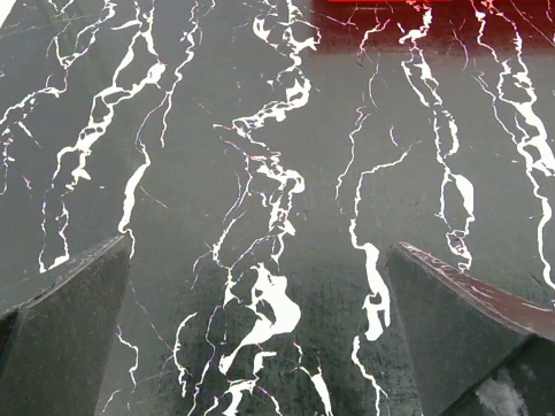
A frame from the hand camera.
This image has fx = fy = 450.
[request] The surface at [322, 202] — depth?
[reply] 262 millimeters
[request] Please report the distance between the lens and the surface at [334, 117].
[reply] 295 millimeters
[request] Estimate depth: the surface at [377, 356].
[reply] 218 millimeters
[request] Distance from camera: which is greater, the surface at [521, 313] or the surface at [323, 132]?
[reply] the surface at [323, 132]
